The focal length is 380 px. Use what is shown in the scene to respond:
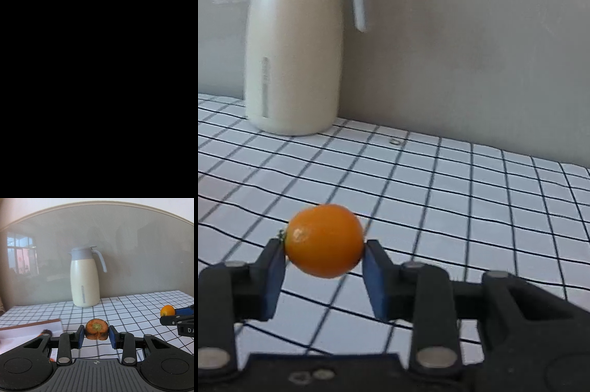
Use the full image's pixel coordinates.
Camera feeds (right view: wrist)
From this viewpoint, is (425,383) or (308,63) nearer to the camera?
(425,383)

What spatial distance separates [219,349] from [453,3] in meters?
0.539

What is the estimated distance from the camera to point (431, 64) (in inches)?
21.30

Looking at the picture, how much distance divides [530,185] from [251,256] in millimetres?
353

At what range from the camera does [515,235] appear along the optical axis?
1.265ft

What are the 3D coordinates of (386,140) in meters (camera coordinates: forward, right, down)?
(0.537, -0.010, -0.078)

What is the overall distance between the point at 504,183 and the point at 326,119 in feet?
0.838

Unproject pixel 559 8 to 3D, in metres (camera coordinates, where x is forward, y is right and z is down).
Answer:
(0.466, 0.247, -0.254)

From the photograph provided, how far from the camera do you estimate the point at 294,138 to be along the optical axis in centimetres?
50.1

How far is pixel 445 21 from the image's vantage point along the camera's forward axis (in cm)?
50.8

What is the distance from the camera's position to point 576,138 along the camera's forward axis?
55.1cm

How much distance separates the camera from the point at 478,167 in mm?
508

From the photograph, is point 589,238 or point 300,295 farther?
point 589,238

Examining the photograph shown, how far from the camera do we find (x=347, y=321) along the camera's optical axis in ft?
0.867

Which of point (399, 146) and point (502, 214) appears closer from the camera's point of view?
point (502, 214)

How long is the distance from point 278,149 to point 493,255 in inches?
11.46

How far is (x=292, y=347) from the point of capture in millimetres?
235
